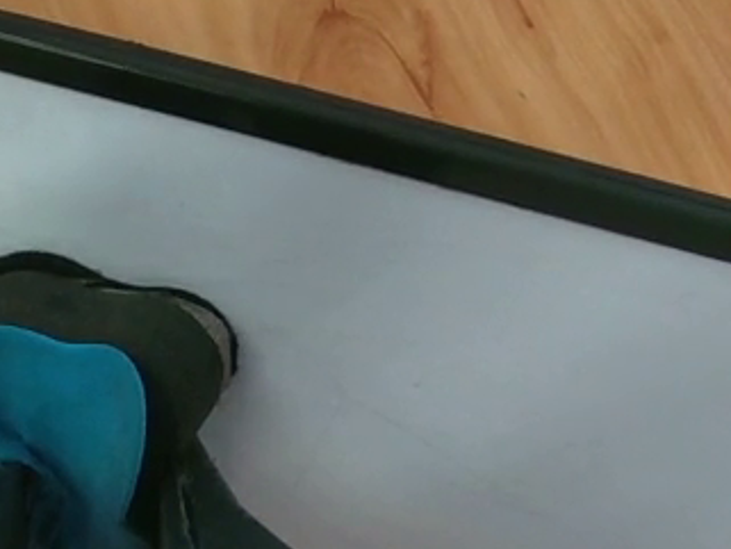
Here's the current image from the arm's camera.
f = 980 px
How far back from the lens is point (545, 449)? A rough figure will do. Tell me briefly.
Approximately 0.14 m.
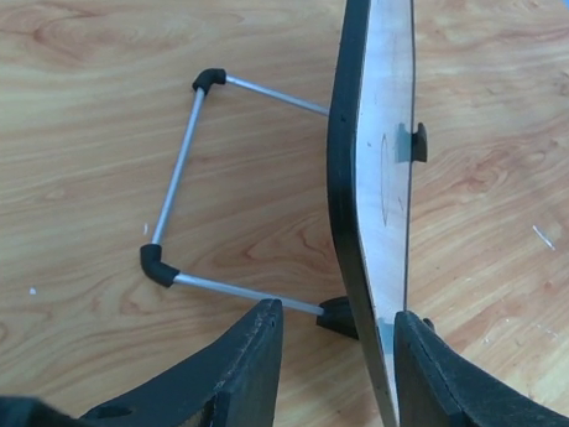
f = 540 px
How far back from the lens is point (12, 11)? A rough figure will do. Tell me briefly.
Approximately 0.34 m.
